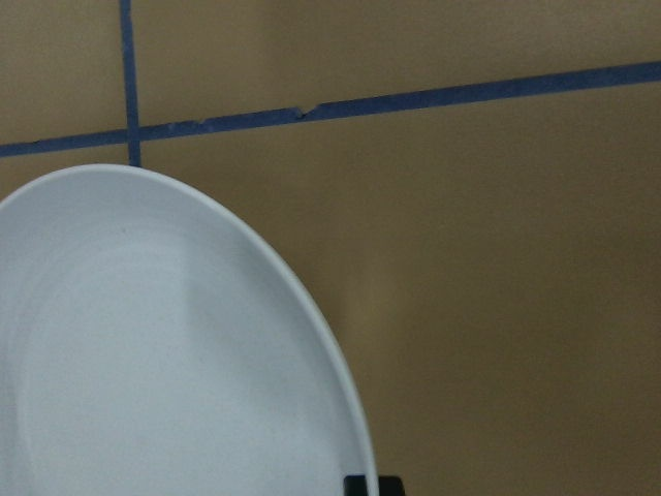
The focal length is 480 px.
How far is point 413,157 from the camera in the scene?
27.8 centimetres

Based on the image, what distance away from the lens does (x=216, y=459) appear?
177 millimetres

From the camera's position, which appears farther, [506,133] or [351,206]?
[351,206]

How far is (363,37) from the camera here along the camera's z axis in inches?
11.18

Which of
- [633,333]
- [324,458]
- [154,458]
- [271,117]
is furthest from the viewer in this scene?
[271,117]

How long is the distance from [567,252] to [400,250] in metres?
0.090

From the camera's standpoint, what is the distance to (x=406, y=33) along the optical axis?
27.6cm

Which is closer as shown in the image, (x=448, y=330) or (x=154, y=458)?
(x=154, y=458)

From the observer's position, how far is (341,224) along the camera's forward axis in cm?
29.2

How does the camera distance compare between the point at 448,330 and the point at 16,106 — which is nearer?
the point at 448,330

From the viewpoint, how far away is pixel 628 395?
0.820ft

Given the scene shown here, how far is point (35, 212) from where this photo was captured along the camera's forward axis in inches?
7.48

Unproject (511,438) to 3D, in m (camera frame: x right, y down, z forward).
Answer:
(0.101, 0.108, 0.268)

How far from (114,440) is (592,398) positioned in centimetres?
23.6

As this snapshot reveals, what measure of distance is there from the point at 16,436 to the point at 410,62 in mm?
274

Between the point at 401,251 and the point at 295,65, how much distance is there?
0.435 feet

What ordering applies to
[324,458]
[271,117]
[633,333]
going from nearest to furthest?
[324,458], [633,333], [271,117]

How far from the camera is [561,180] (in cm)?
25.5

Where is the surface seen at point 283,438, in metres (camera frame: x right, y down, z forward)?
(-0.017, 0.068, 0.169)

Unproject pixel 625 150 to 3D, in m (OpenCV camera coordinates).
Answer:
(0.151, -0.049, 0.245)

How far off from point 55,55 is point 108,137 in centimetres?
8.0

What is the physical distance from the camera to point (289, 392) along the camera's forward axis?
6.76 inches

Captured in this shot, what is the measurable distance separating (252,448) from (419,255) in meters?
0.150
